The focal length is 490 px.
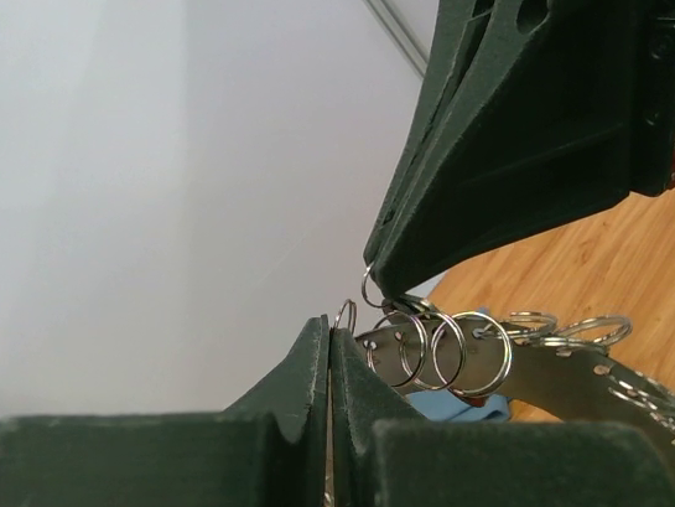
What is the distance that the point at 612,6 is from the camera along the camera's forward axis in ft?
0.39

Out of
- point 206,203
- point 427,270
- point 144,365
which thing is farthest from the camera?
point 206,203

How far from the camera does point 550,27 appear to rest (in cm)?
11.3

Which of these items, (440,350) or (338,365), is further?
(440,350)

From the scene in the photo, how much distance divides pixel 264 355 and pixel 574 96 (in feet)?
2.31

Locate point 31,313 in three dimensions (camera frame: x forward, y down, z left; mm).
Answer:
(654, 82, 422)

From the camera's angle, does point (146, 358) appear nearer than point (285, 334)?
Yes

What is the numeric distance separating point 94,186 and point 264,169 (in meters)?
0.26

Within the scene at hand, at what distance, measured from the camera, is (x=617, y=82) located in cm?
12.7

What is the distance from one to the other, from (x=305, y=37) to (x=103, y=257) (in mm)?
491

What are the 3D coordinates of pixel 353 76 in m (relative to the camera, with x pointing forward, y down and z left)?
(0.874, -0.316, -0.028)

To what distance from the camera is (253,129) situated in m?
0.80

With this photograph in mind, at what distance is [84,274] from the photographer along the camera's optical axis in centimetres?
68.3

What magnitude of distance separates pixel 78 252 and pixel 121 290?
8.0 centimetres

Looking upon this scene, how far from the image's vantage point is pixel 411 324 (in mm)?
151

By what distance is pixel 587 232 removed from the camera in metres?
0.70

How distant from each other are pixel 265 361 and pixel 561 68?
2.345 feet

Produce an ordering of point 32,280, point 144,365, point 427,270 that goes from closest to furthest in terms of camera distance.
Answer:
point 427,270 < point 32,280 < point 144,365

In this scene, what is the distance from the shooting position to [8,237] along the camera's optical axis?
64.7cm

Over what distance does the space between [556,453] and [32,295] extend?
76.2cm

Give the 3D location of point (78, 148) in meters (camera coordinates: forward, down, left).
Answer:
(0.688, -0.150, 0.370)

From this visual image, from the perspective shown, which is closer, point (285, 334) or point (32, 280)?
point (32, 280)

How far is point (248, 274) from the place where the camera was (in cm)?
78.0
